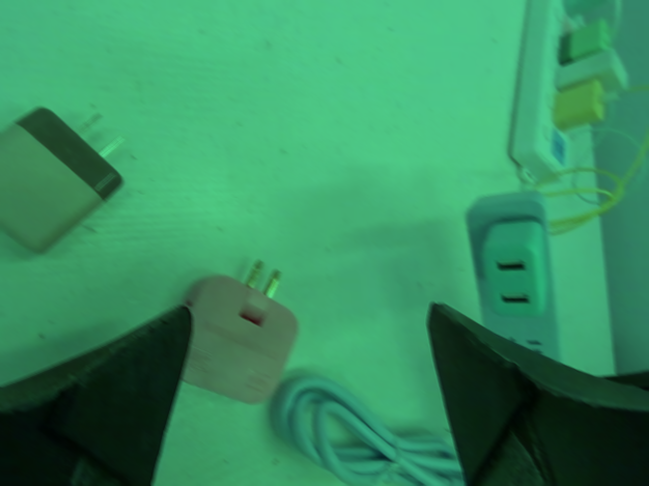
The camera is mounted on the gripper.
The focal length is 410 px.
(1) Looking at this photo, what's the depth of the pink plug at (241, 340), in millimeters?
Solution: 211 millimetres
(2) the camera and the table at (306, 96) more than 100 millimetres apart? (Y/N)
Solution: Y
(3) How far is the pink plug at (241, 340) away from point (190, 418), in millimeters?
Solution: 47 millimetres
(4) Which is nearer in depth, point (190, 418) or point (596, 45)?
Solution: point (190, 418)
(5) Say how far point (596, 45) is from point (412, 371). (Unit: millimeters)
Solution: 415 millimetres
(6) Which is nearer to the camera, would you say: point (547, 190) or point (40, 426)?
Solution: point (40, 426)
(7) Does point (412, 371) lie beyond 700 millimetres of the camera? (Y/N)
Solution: N
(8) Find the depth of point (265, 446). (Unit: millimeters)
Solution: 234 millimetres
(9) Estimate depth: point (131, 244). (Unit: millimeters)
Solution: 196 millimetres
